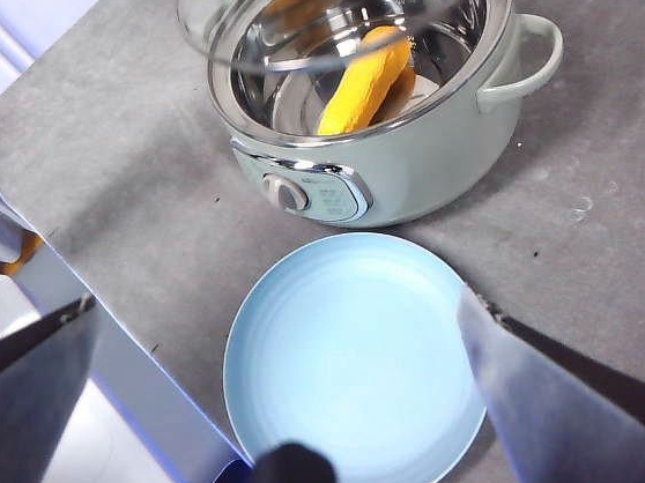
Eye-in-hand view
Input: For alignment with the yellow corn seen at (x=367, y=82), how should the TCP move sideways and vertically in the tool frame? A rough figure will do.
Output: Right: 3 inches and up: 1 inch
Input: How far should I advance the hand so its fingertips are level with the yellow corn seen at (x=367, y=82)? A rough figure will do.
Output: 13 inches
